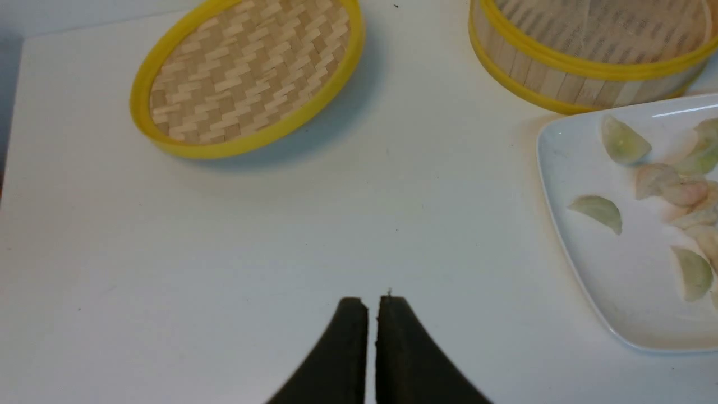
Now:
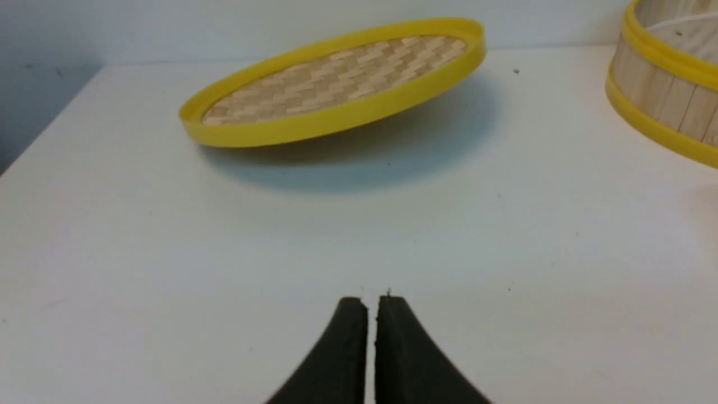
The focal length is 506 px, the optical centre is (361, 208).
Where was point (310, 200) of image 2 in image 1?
[254, 174]
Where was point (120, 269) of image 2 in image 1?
[136, 255]
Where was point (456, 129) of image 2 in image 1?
[352, 84]
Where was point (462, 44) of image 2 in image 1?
[346, 14]
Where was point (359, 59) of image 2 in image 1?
[262, 15]
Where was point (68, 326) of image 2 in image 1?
[121, 304]
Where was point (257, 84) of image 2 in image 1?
[178, 52]
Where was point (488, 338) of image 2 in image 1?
[384, 265]
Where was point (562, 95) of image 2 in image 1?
[433, 32]
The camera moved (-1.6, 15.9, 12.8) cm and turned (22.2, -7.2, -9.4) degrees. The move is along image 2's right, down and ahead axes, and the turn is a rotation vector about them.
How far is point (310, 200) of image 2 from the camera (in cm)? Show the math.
Same point in image 1: (254, 174)
Lens distortion: small
Without the rotation = (254, 174) rotated by (-22.2, 7.2, 9.4) degrees = (307, 361)
Parallax in y = 361 - 200 = 161 px
Pixels from centre = 361 - 208 = 153 px
Depth = (focal length × move down - pixels from centre × move ahead) / parallax = (506 × 15.9 - 153 × 12.8) / 161 = (8045.4 - 1958.4) / 161 = 6087 / 161 = 37.8 cm
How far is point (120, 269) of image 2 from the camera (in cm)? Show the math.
Same point in image 1: (136, 255)
Lens distortion: small
Without the rotation = (136, 255) rotated by (-22.2, 7.2, 9.4) degrees = (169, 426)
Parallax in y = 426 - 269 = 157 px
Pixels from centre = 426 - 208 = 218 px
Depth = (focal length × move down - pixels from centre × move ahead) / parallax = (506 × 15.9 - 218 × 12.8) / 157 = (8045.4 - 2790.4) / 157 = 5255 / 157 = 33.5 cm
